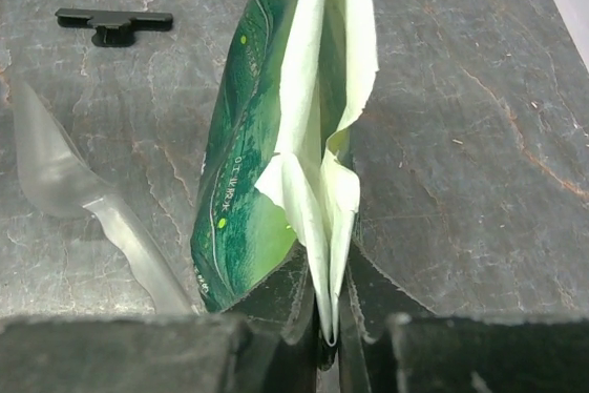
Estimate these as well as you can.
Query: Does the right side of the frame lie nearer to the black clip than the left side does?
Result: no
Query: In the camera view, is neither 'the gripper is left of the black clip' nor 'the black clip is right of the gripper' false?
Result: no
